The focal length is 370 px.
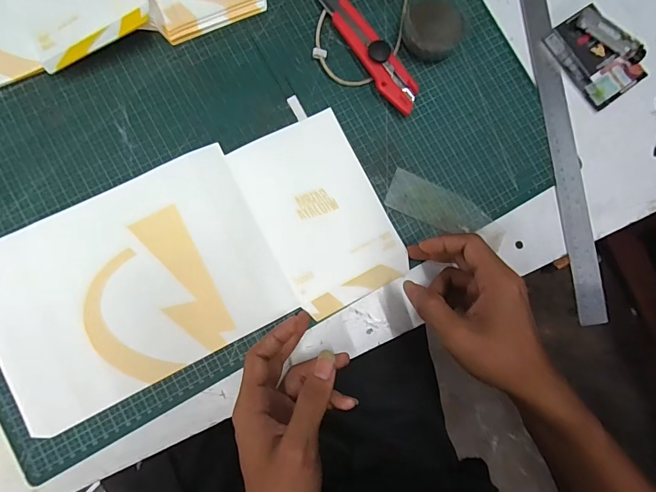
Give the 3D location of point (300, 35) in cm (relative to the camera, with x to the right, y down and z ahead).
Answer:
(-2.8, -21.5, 37.4)

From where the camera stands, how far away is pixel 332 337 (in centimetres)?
35.5

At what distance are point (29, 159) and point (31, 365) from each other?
18.3 cm

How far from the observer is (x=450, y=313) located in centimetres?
29.0

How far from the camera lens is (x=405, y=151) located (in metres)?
0.376

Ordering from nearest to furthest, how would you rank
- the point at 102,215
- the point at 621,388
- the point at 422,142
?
the point at 102,215 → the point at 422,142 → the point at 621,388

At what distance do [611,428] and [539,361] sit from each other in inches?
44.96

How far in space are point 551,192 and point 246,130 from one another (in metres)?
0.318

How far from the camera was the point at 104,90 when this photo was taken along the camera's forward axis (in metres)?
0.347

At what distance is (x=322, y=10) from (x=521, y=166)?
26.2 centimetres

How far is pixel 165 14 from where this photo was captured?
0.347 metres

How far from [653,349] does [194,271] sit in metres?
1.210

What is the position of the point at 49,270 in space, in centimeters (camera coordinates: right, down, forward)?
(-24.0, 2.1, 31.6)

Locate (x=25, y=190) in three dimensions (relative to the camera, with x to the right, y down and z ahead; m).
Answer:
(-0.276, -0.051, 0.332)

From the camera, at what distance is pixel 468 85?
1.288 feet

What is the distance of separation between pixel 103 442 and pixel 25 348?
0.340ft

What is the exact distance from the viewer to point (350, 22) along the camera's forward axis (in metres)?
0.369

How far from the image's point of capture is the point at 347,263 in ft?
1.165

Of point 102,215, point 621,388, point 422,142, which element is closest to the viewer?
point 102,215

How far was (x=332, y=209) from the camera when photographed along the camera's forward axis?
0.356 meters

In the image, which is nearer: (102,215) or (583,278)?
(102,215)

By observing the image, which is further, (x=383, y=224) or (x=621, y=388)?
(x=621, y=388)

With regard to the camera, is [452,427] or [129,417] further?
[452,427]
